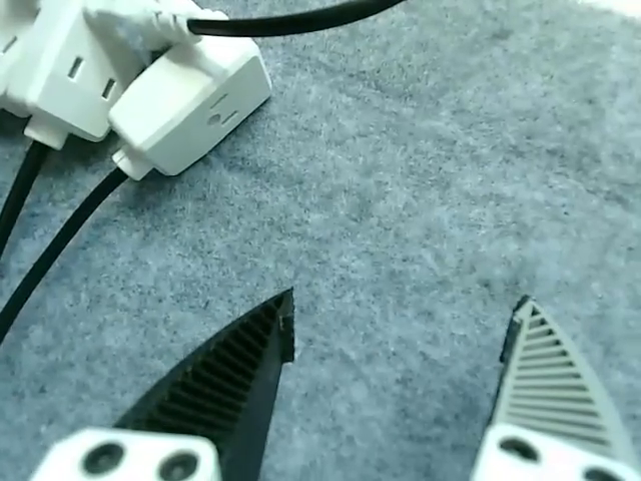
> camera to the corded plug near (151, 20) distance pls
Use cm. Tell me briefly.
Somewhere near 12.9 cm.
> How far from the camera would you say the surface at (144, 260) is, in cm? Tell me briefly.
15.1 cm from the camera.
> What is the depth value of the surface at (431, 247), in cm? Tell me briefly.
14.4 cm or so.
> Distance of the surface at (506, 174) from camera < 6 cm? Answer yes or no.
No.
> For this photo, is the surface at (289, 155) or the surface at (143, 133) closer to the camera? Tell me briefly.
Should be the surface at (143, 133).
